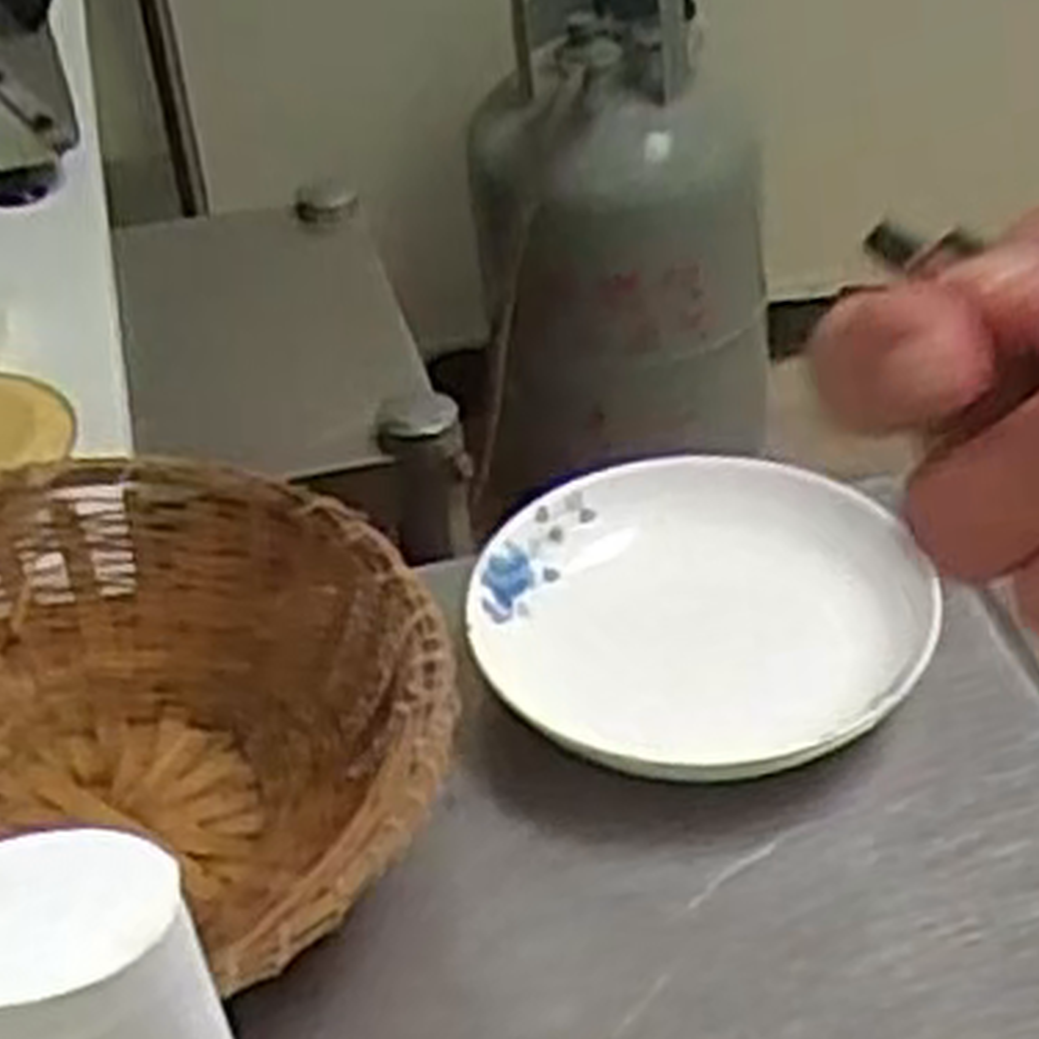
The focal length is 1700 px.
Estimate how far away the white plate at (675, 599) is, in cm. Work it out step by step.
Edge pixels: (463, 620), (943, 620)
Real size ≈ 19.5 cm
Size in pixels = 943 - 463 = 480 px
Depth = focal length * real size / size in pixels = 1700 * 19.5 / 480 = 69.1 cm
